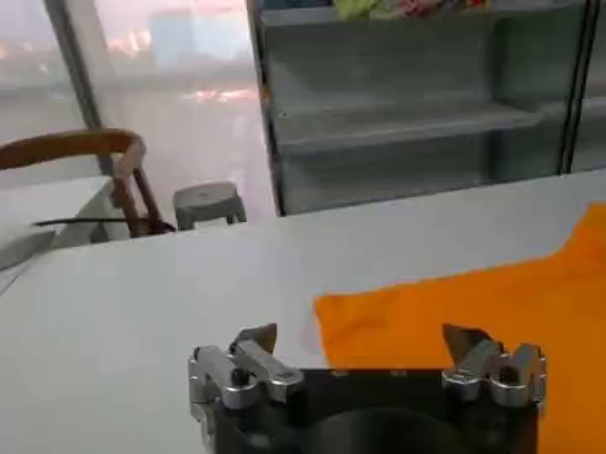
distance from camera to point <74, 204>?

0.77 metres.

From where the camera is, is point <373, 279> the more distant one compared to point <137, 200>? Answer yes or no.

No.

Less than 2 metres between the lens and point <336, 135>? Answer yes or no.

Yes.

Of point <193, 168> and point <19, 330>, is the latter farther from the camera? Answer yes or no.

No.

